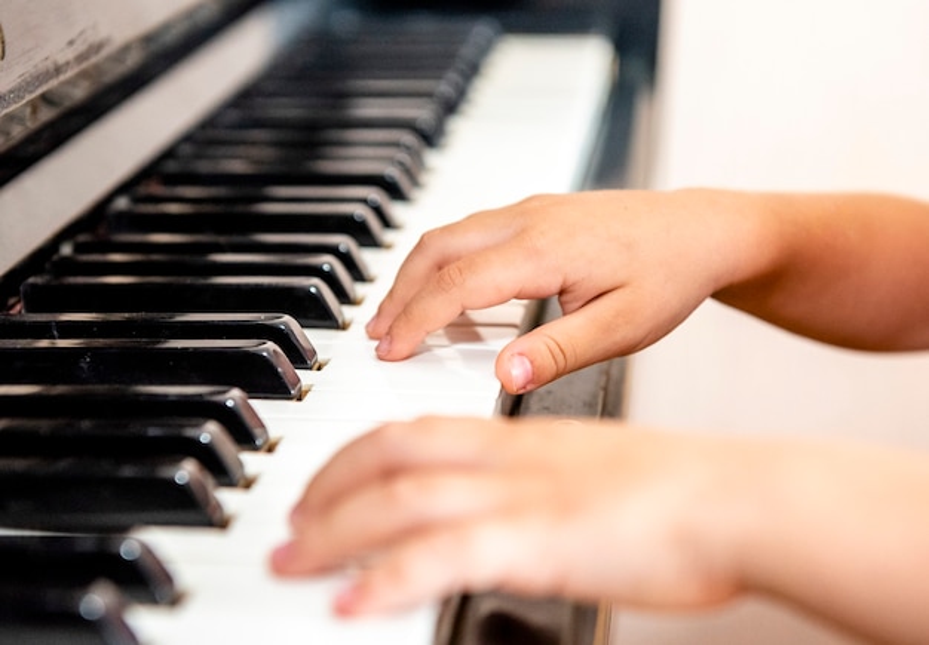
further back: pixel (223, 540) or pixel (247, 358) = pixel (247, 358)
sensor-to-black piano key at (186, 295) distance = 53.3 cm
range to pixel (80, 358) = 48.4 cm
